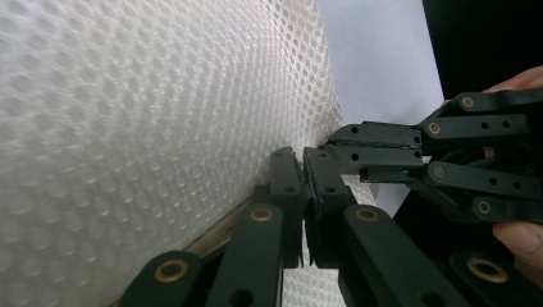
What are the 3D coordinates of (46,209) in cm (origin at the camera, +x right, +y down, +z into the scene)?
(-5.5, 1.4, 6.8)

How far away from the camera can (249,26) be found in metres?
0.10

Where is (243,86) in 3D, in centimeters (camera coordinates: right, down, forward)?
(-1.0, -2.5, 10.4)

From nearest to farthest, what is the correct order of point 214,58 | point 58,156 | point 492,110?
point 58,156 → point 214,58 → point 492,110

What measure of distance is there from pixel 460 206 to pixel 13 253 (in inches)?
5.91

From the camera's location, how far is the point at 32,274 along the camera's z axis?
2.60 inches

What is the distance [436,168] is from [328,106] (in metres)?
0.05

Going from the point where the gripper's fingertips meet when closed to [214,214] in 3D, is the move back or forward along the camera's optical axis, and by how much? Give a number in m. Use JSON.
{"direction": "back", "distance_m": 0.023}

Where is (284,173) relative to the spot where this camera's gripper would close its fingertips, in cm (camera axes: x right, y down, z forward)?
(-0.5, -0.1, -2.7)

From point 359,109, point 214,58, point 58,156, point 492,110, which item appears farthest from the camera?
point 359,109

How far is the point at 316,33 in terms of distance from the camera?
11.5cm

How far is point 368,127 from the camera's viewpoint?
0.12 meters

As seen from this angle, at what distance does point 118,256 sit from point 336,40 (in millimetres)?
148

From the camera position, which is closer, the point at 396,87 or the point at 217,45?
the point at 217,45

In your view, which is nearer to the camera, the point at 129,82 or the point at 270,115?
the point at 129,82

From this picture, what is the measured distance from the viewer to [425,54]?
0.25 m

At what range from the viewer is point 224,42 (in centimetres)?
9.7

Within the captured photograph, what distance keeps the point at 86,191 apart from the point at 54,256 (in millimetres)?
17

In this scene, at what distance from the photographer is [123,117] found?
0.258ft

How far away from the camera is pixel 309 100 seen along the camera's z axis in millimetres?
121

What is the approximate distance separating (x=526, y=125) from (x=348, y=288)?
4.54 inches

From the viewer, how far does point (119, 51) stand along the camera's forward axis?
7.8 centimetres

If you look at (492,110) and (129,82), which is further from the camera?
(492,110)

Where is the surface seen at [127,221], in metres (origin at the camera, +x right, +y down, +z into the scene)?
(-0.042, 0.020, 0.081)

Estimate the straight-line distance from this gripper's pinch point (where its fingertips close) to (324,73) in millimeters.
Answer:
45

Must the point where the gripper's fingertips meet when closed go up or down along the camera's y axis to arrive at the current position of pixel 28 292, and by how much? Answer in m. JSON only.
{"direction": "down", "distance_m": 0.025}

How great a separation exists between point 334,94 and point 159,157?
8.0 cm
